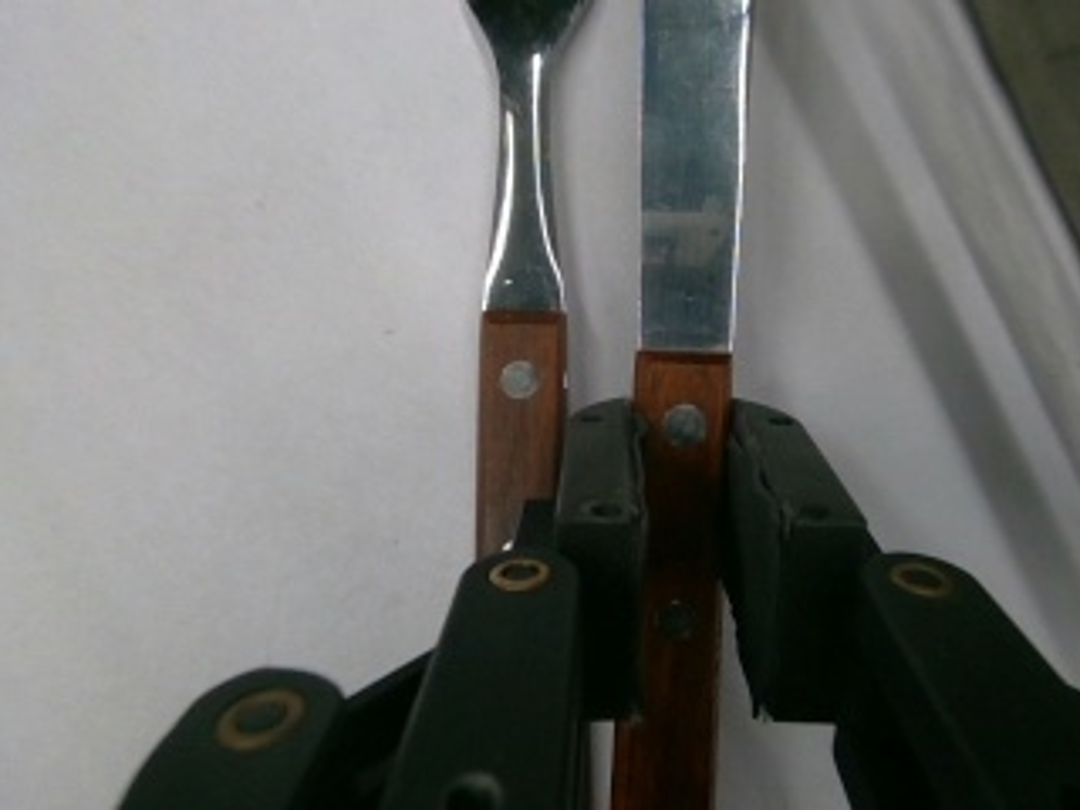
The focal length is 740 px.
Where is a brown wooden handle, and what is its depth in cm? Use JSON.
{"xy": [521, 335], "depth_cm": 10.9}
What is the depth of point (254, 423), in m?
0.118
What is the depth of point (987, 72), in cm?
11.6
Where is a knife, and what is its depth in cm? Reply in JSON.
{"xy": [696, 234], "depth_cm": 8.8}
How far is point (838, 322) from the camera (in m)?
0.117
